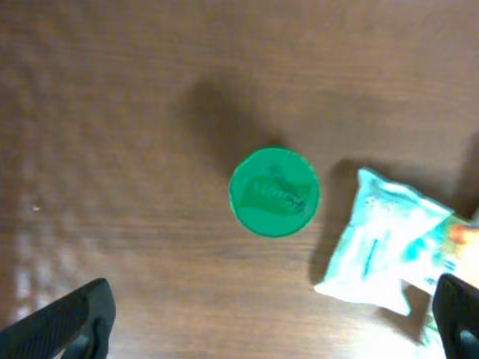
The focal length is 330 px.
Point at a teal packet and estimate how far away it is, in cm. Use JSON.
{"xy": [396, 214], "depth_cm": 27.4}
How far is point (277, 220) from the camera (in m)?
0.233
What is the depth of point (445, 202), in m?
0.319
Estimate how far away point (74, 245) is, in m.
0.317
